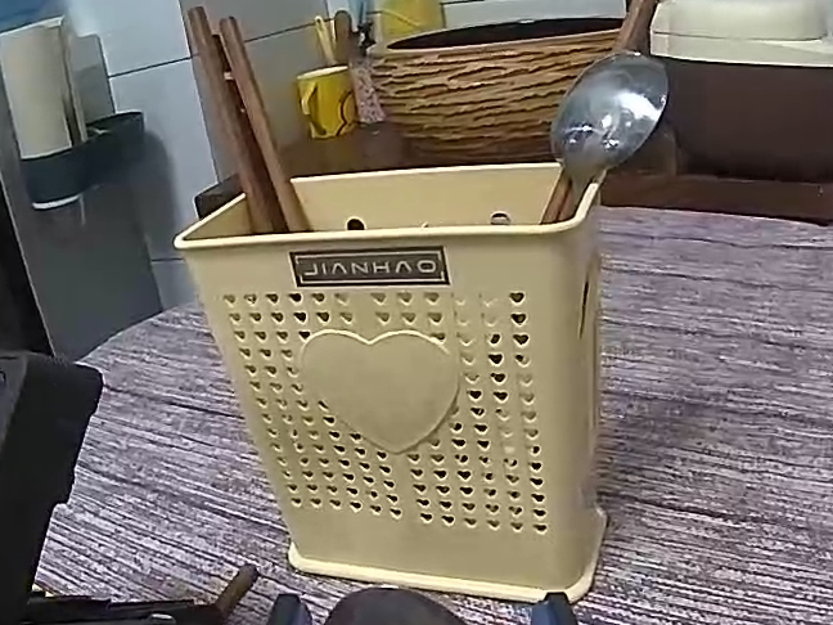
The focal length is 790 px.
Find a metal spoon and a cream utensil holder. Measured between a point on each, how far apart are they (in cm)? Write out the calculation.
Metal spoon: at (615, 104), depth ~ 24.0 cm
Cream utensil holder: at (408, 349), depth ~ 25.5 cm
Gap in the image plane ~ 10.5 cm
Depth gap = 25.5 - 24.0 = 1.5 cm
Total distance = sqrt(gap in the image plane**2 + depth gap**2) = sqrt(10.5**2 + 1.5**2) = 10.6 cm
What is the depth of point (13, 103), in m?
0.819
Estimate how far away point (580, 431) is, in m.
0.264
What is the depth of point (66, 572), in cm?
36.0
